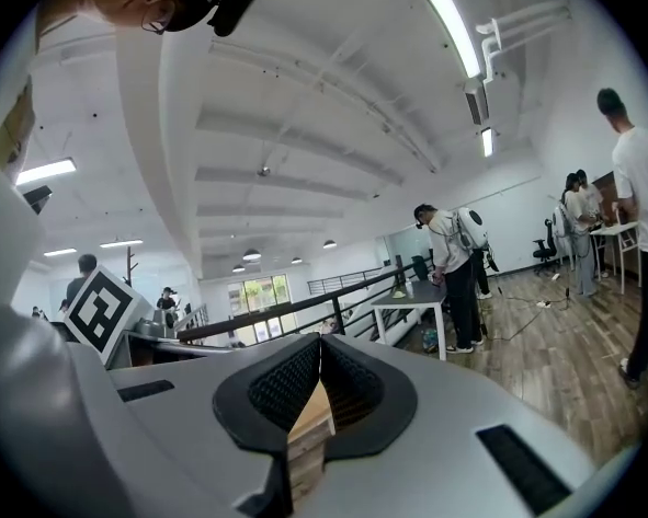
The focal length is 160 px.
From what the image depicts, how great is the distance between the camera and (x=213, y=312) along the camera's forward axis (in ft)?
18.67

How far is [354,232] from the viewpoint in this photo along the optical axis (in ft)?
20.41

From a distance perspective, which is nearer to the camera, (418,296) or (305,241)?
(418,296)

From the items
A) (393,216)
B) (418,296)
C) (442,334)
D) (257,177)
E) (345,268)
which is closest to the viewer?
(442,334)

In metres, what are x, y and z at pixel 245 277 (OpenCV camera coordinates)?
(-3.087, 0.747, 6.072)

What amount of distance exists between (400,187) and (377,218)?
1312mm

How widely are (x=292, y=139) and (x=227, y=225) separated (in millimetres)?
3412

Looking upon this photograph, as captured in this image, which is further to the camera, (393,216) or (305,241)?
(305,241)

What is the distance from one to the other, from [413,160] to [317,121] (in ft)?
9.86

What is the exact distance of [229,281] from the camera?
5992 millimetres

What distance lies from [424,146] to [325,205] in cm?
345.1

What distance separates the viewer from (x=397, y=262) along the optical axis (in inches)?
216.15

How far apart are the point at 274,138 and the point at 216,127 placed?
91.3cm

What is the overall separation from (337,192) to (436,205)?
3.03 m

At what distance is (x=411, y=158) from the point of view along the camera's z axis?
143.27 inches

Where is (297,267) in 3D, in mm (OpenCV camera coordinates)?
(-1041, 352, 6463)

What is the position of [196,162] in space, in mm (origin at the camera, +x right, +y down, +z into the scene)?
(-2315, -1740, 2267)

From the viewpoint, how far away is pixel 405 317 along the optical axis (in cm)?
255.5

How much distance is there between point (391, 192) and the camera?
16.804 feet

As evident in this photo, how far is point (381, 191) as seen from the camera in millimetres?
5334

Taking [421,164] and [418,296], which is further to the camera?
[421,164]

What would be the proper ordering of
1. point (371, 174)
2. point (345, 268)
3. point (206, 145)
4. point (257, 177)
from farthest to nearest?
point (345, 268) > point (371, 174) > point (257, 177) > point (206, 145)

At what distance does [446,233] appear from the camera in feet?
4.65
